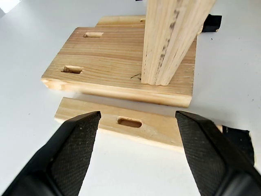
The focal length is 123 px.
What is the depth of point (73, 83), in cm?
18.7
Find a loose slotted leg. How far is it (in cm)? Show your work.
Pixel: (130, 123)
Edge pixels: (117, 135), (123, 108)
Apparent size = sqrt((123 - 117)**2 + (135 - 108)**2) = 28 px
Real size ~ 3.6 cm
Depth = focal length * real size / apparent size = 123 * 3.6 / 28 = 15.8 cm
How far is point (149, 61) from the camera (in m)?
0.125
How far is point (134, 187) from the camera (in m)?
0.137
